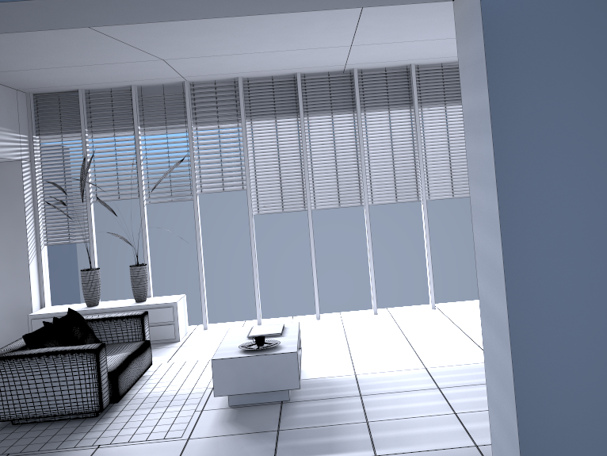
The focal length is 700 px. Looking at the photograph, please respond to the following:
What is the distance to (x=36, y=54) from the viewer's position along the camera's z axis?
649 cm

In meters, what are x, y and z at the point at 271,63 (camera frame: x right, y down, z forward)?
(-0.36, -1.86, 7.78)

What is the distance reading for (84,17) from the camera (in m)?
2.27

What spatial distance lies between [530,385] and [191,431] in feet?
10.2

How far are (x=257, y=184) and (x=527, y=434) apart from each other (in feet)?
21.4

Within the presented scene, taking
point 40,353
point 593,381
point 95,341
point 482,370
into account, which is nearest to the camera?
point 593,381

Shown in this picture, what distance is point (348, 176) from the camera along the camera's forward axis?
872 cm

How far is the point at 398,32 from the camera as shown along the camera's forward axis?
6.63m

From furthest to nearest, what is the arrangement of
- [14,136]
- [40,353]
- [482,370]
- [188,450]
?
[14,136] > [482,370] > [40,353] > [188,450]

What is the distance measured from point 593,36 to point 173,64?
572cm

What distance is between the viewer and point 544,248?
7.97 ft

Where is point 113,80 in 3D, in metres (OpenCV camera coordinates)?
(-2.22, -1.72, 8.16)

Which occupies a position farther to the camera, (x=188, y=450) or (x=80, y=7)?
(x=188, y=450)

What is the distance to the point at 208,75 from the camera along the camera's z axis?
8304 mm

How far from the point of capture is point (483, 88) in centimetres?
209

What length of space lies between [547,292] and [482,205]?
0.45 metres

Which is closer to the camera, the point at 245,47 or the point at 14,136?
the point at 245,47

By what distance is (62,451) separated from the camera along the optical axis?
4.86m

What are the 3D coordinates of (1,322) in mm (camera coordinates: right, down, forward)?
(-3515, 1087, 8453)

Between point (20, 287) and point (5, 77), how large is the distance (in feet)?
8.15

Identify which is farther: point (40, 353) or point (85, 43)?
point (85, 43)

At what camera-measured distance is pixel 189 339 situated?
26.9ft

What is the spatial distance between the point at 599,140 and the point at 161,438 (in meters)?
3.64
